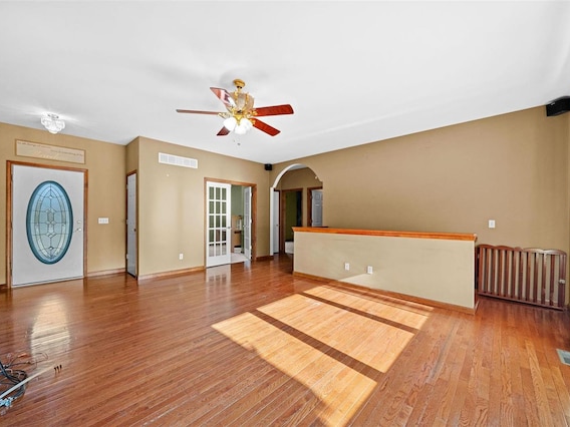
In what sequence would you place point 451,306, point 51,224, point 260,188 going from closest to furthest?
point 451,306, point 51,224, point 260,188

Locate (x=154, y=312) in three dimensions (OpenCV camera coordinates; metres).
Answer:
(-1.69, 1.28, 3.25)

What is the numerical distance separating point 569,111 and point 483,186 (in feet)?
4.15

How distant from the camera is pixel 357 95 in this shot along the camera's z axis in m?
3.12

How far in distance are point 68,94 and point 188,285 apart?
3200 mm

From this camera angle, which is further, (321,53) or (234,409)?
(321,53)

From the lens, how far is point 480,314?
10.2ft

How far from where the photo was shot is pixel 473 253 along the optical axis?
313 centimetres

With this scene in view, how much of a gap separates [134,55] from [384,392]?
3.52 m

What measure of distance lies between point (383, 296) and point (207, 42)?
3.88 metres

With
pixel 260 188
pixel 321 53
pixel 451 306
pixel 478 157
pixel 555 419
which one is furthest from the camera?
pixel 260 188

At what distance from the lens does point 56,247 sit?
15.4 feet

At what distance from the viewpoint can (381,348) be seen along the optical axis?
7.67ft

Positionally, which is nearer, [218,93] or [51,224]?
[218,93]

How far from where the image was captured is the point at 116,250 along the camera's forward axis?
17.6 ft

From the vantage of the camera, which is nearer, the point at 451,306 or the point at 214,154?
the point at 451,306

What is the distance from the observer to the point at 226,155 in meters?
6.18

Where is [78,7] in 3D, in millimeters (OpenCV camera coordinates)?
(-1487, -1489, 1831)

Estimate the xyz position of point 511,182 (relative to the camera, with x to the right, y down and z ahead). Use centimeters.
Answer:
(332, -45, 358)

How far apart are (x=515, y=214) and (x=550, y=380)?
8.20ft

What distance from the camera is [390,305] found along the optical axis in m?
3.42

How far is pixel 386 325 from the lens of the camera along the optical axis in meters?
2.81

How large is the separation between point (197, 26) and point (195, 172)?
3883mm
